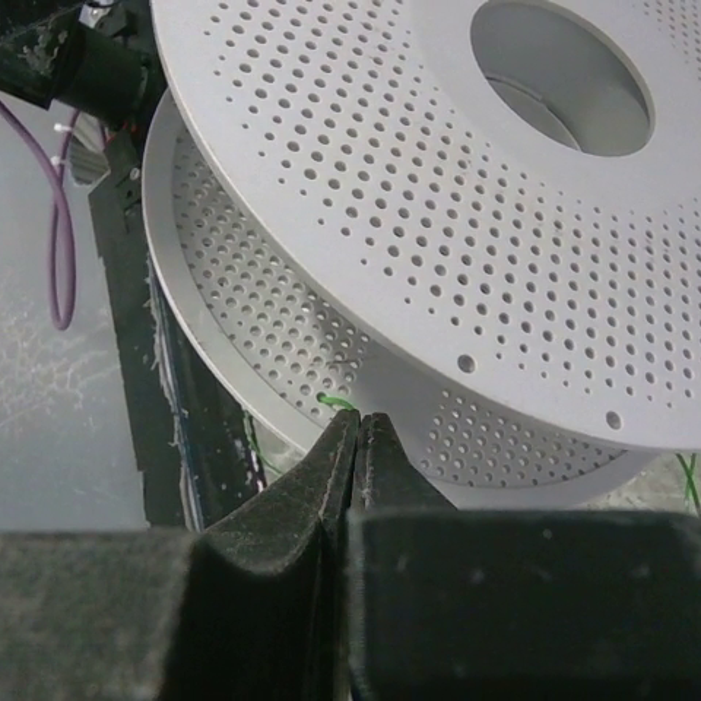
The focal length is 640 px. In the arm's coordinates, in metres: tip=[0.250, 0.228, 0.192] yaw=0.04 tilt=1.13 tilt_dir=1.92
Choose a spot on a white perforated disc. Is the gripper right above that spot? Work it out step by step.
White perforated disc: pixel (542, 175)
Spot straight below the gripper: (587, 442)
Gap right in the image ≈ 0.040 m, ignoring height (the point only appears left of the landing spot because of the viewpoint)
Gap up in the image ≈ 0.057 m
Image right, in the arm's axes = (cos(yaw), sin(yaw)) = (cos(0.04), sin(0.04)) = (0.999, 0.040)
Image up, in the arm's axes = (-sin(yaw), cos(yaw)) = (-0.040, 0.999)
Move = gap right * image right + gap up * image up = 0.040 * (0.999, 0.040) + 0.057 * (-0.040, 0.999) = (0.038, 0.059) m
New position = tip + move = (0.250, 0.228) + (0.038, 0.059) = (0.288, 0.287) m
Length of the move = sqrt(0.038^2 + 0.059^2) = 0.070 m
Lined up (within 0.02 m)? 0.070 >= 0.02, so no
